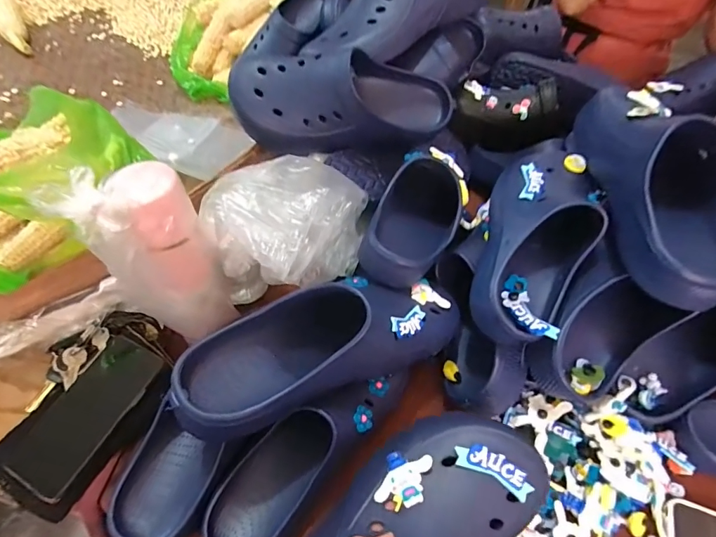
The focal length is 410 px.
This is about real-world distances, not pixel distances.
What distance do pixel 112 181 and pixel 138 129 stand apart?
0.461 metres

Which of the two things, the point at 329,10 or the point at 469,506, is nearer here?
the point at 469,506

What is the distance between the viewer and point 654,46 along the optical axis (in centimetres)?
111.1

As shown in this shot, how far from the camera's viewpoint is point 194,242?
0.403 m

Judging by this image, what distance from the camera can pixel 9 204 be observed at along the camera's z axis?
39.7 cm

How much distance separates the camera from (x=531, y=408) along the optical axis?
0.480 m

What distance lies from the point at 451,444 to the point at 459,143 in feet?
1.724

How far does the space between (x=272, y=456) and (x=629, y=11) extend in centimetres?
129.6

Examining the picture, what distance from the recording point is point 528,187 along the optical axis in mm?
478

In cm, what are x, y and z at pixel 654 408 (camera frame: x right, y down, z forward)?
(34.6, 16.5, 49.0)

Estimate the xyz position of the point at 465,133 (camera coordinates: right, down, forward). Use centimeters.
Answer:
(18.3, -22.9, 72.3)

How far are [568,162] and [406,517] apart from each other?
43.3 cm

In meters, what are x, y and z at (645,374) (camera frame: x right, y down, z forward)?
(0.350, 0.130, 0.513)

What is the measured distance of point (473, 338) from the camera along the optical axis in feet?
1.764

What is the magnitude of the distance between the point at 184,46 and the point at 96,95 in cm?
19.8

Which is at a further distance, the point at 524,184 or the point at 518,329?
the point at 524,184

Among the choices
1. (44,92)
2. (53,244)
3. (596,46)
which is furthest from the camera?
(596,46)

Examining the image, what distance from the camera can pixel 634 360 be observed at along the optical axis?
20.89 inches

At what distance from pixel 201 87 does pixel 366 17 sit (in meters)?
0.347

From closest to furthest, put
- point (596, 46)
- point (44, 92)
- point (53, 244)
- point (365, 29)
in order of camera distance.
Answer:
point (53, 244) → point (44, 92) → point (365, 29) → point (596, 46)

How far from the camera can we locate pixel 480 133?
719 millimetres

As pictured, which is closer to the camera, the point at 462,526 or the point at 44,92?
the point at 462,526

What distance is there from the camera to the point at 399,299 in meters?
0.455
